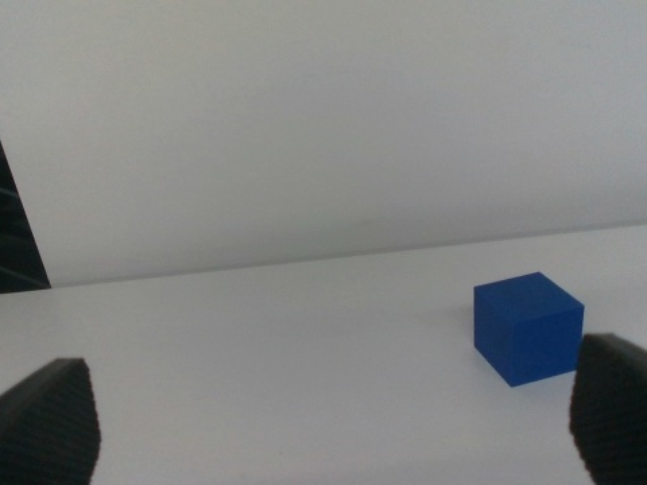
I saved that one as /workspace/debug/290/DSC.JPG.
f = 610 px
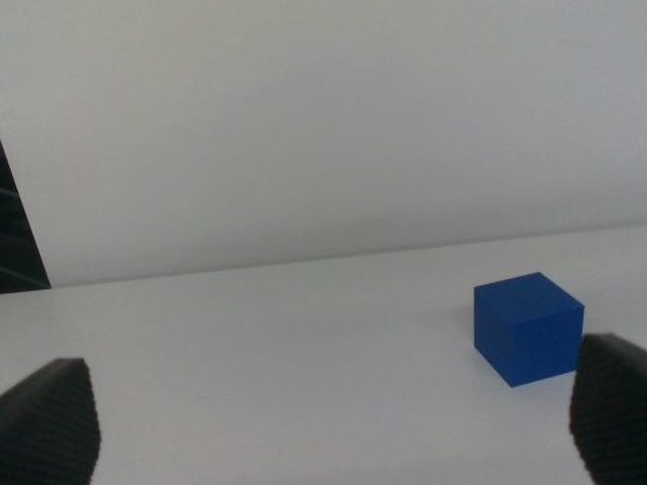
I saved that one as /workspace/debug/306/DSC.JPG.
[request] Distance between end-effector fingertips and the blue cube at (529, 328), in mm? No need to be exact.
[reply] 299 mm
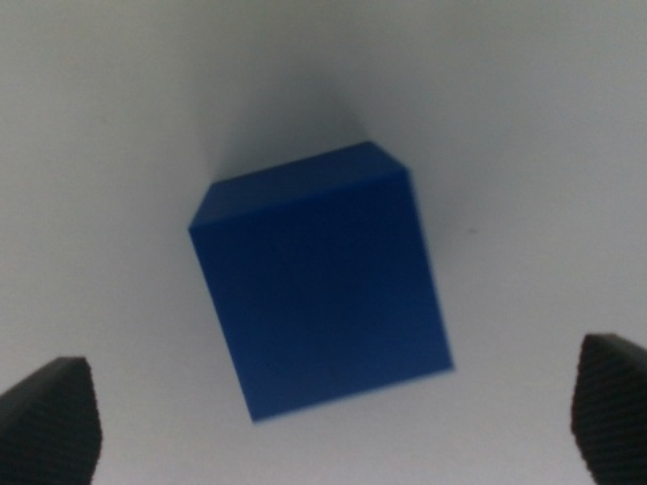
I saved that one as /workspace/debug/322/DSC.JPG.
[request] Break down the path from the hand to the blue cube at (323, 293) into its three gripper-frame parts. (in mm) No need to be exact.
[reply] Left: 2 mm, up: 9 mm and forward: 25 mm
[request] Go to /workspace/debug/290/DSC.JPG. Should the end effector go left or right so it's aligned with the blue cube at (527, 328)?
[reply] Right
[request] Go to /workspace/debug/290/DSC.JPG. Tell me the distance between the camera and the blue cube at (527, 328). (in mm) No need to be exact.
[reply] 386 mm
